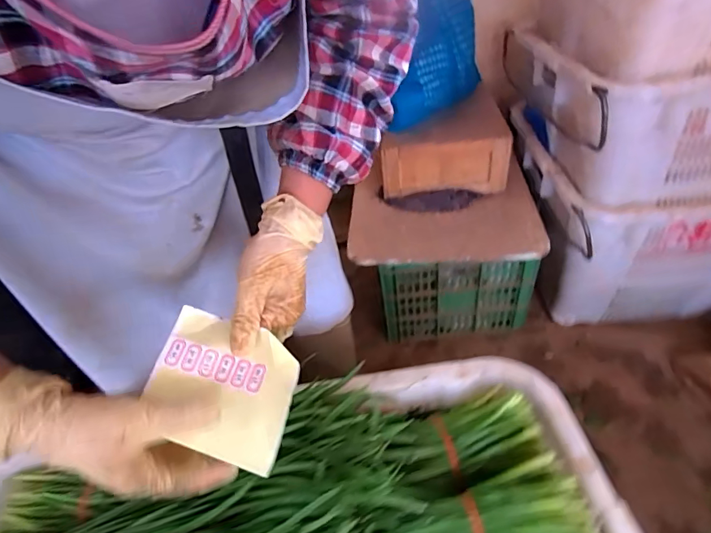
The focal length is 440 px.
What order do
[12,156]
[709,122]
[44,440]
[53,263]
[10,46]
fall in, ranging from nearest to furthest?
[10,46], [44,440], [12,156], [53,263], [709,122]

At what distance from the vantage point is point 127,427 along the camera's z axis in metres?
0.31

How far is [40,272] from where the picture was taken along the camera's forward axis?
458 millimetres

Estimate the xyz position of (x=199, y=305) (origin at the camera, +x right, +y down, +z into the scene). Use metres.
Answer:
(-0.218, 0.054, 0.613)

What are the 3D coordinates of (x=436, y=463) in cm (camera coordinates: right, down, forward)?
(9.0, 21.9, 48.8)

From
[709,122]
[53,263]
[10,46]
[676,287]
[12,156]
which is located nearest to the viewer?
[10,46]

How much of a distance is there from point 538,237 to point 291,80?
62.0 cm

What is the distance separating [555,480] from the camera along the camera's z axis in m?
0.43

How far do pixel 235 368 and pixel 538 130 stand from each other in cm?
79.1

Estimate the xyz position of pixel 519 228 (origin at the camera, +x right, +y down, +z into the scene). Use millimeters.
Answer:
(313, -72, 840)

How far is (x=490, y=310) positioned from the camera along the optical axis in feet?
3.10

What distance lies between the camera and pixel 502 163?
88.3cm

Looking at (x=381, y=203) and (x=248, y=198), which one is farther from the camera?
(x=381, y=203)

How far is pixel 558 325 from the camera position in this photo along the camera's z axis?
3.246 feet

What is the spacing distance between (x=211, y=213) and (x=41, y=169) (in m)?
0.17

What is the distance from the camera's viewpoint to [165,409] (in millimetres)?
317

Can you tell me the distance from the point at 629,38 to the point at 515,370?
492 mm

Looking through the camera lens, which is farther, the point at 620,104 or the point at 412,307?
the point at 412,307

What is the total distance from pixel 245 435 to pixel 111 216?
30.5 centimetres

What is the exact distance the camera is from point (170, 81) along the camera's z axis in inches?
9.94

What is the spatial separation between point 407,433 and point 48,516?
0.40 metres

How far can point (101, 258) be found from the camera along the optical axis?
486mm

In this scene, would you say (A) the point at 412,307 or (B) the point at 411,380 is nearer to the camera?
(B) the point at 411,380
